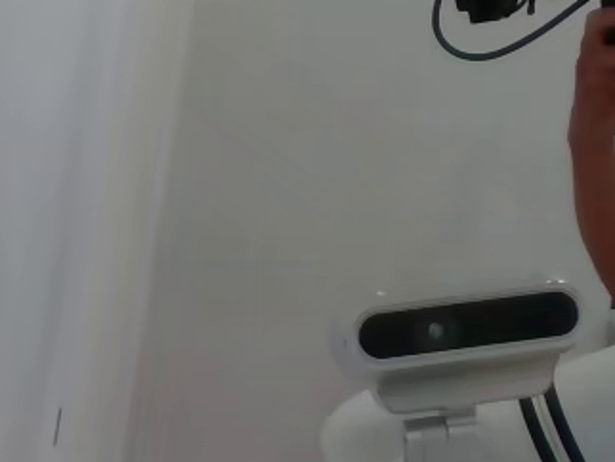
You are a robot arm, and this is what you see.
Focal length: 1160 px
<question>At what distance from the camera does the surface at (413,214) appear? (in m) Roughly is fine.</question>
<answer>1.80 m</answer>
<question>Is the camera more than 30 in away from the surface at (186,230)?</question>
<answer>Yes</answer>
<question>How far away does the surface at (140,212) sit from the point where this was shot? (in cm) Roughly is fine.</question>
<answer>163 cm</answer>
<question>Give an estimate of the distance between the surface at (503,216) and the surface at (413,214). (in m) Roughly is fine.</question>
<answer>0.14 m</answer>
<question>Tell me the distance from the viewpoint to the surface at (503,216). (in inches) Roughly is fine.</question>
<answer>71 in</answer>
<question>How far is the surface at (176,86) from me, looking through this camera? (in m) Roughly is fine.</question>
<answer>1.78 m</answer>
